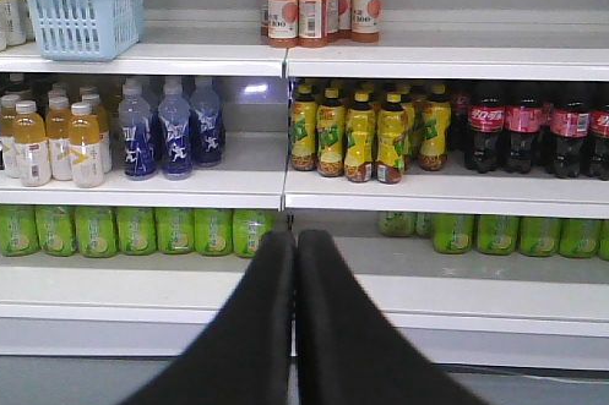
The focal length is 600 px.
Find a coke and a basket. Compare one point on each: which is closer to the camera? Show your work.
Coke: at (528, 131), depth ≈ 136.0 cm
Basket: at (82, 7), depth ≈ 114.5 cm
Depths: 114.5 < 136.0
Closer: basket
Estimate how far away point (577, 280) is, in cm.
143.3
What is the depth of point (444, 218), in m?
1.494
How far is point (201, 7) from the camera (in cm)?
152.6
